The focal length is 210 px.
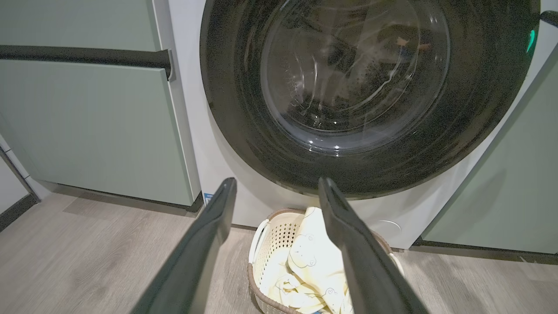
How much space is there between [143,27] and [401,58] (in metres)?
0.441

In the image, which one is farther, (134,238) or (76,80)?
(134,238)

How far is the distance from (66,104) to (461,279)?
1131mm

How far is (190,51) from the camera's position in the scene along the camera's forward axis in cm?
37.2

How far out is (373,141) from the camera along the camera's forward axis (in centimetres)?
43.7

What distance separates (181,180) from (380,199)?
0.515 meters

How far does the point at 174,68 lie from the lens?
0.410 m

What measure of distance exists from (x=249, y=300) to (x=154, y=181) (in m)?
0.401

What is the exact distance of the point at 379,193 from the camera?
1.412 feet

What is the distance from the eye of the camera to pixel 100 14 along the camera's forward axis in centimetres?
34.8

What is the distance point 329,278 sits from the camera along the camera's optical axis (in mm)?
437

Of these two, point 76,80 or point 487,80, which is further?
point 76,80

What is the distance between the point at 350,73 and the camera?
1.258ft

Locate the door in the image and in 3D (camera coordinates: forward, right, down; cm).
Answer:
(244, 130), at (41.0, -6.1, -4.3)

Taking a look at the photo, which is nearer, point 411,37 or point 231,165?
point 411,37

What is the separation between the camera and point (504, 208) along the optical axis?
0.473 meters

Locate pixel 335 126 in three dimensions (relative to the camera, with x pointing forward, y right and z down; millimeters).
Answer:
(447, 122, -55)

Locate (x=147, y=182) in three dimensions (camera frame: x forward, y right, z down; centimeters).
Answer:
(60.3, -36.8, 8.2)
